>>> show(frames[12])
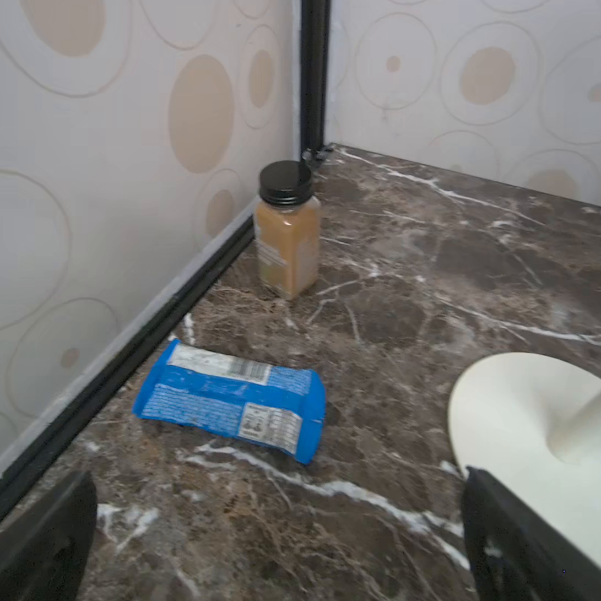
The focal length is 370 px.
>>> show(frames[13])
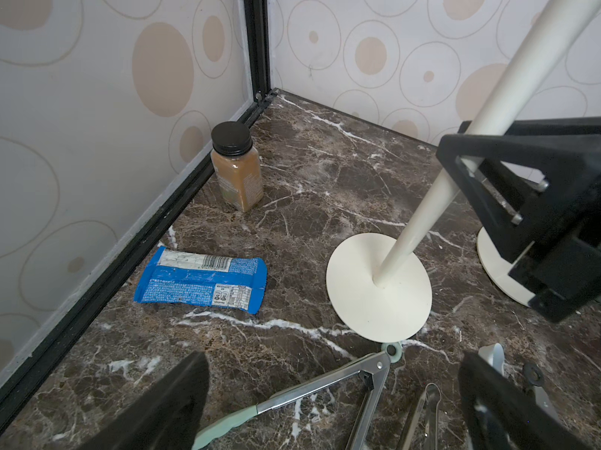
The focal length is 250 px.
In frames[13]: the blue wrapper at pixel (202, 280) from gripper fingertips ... 24 cm
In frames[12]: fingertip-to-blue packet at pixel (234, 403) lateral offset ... left 3 cm
